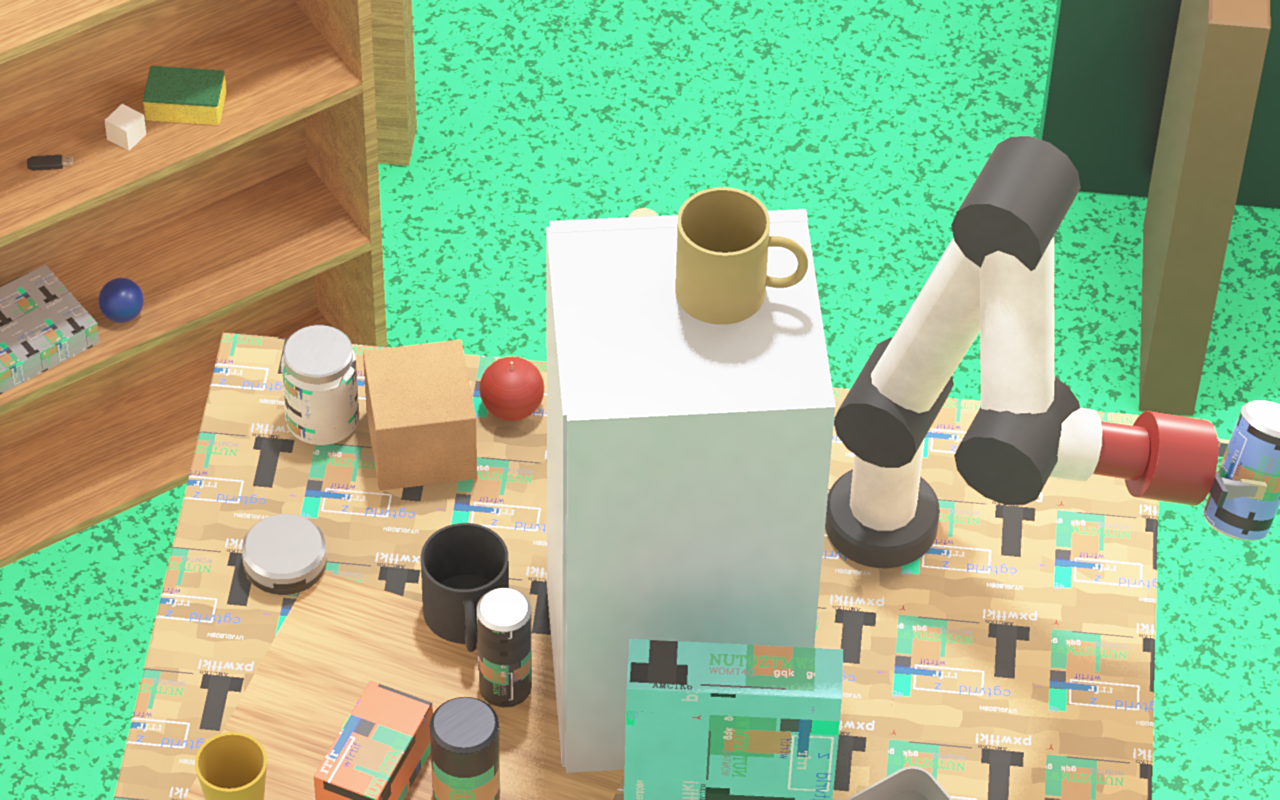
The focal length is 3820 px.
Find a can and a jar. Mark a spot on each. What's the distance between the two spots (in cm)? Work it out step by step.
Can: at (284, 554), depth ≈ 387.0 cm
Jar: at (320, 385), depth ≈ 393.6 cm
Difference in the image plane ≈ 17.4 cm
Depth difference = 393.6 - 387.0 = 6.6 cm
Distance = √(difference in the image plane² + depth difference²) = √(17.4² + 6.6²) = 18.6 cm
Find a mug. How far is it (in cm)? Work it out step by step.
Pixel: (727, 256)
Opposite edges: (687, 200), (761, 305)
Apparent span = √((761 - 687)² + (305 - 200)²) = 128 px
True span ≈ 11.5 cm
Distance = focal length × true span / apparent span = 3820 × 11.5 / 128 = 343.2 cm
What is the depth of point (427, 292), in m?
5.239
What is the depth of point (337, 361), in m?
3.936
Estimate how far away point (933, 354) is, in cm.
367.2
